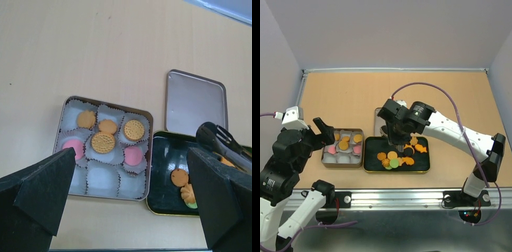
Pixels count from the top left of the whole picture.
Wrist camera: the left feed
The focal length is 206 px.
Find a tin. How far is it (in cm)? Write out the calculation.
Location: (66, 105)
Edge pixels: (55, 143), (151, 153)
Size in pixels = sqrt((151 - 55)^2 + (153 - 143)^2) = 97 px
True size ≈ 19.2 cm
Depth = focal length * true size / size in pixels = 206 * 19.2 / 97 = 40.8 cm
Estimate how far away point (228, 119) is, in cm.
56.5
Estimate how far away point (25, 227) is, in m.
0.09
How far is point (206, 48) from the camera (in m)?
0.61
